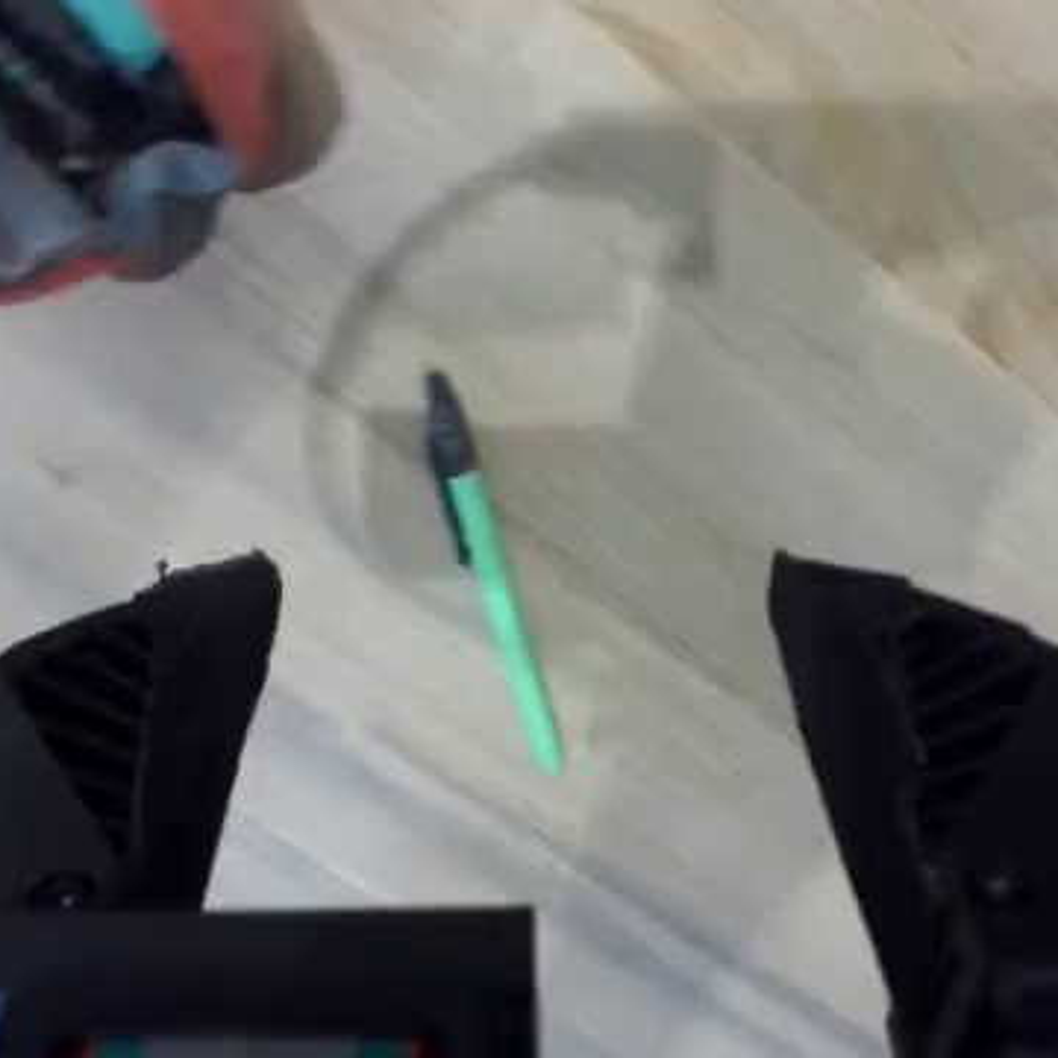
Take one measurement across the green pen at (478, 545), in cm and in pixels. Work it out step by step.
Real size ≈ 14.6 cm
Opposite edges: (428, 375), (547, 775)
Apparent size = √((547 − 428)² + (775 − 375)²) = 417 px
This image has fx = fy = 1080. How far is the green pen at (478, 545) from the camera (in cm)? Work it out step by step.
Distance from the camera = focal length × real size / apparent size = 1080 × 14.6 / 417 = 37.8 cm
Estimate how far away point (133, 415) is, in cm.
34.8
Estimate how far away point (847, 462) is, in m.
0.341
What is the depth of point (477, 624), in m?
0.365
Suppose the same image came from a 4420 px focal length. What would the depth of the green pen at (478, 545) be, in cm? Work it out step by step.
Distance from the camera = focal length × real size / apparent size = 4420 × 14.6 / 417 = 154.8 cm
